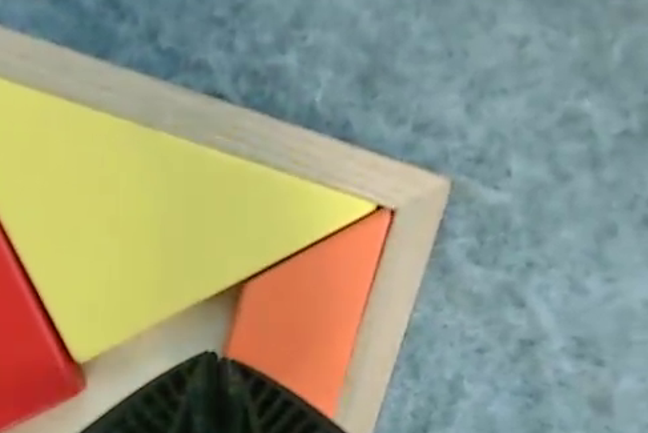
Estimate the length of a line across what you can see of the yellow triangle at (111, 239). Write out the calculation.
True size ≈ 4.5 cm
Endpoints: (73, 356), (148, 127)
Apparent size = √((148 - 73)² + (356 - 127)²) = 241 px
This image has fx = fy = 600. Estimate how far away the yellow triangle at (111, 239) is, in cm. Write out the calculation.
Distance = focal length × true size / apparent size = 600 × 4.5 / 241 = 11.2 cm
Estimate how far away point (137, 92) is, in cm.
10.9
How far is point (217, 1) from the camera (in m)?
0.116
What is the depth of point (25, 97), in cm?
10.9
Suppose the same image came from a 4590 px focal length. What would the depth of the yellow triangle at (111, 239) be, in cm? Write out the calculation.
Distance = focal length × true size / apparent size = 4590 × 4.5 / 241 = 85.7 cm
